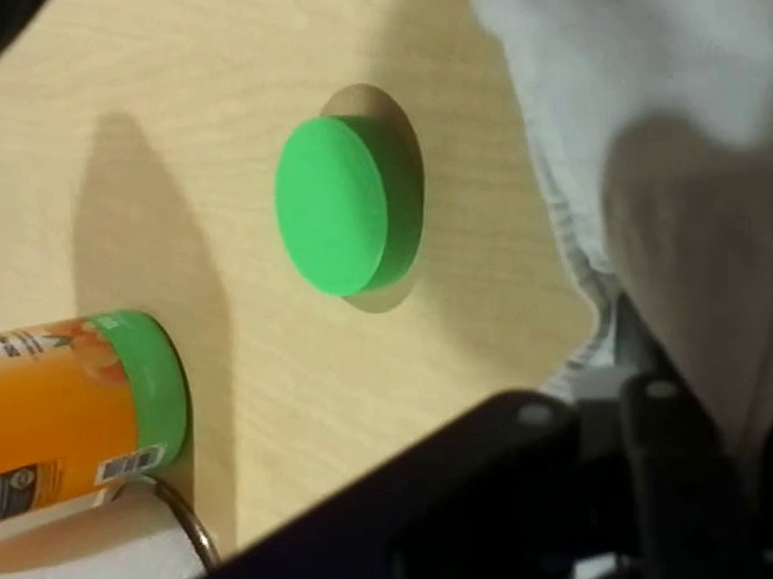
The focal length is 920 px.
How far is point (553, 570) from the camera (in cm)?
12.4
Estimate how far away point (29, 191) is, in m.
0.577
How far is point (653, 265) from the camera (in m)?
0.127
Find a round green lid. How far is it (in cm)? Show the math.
Pixel: (350, 201)
Edge pixels: (348, 117), (348, 295)
Size in pixels = 295 - 117 = 178 px
Actual size ~ 6.7 cm
Distance from the camera = focal length * actual size / size in pixels = 920 * 6.7 / 178 = 34.6 cm
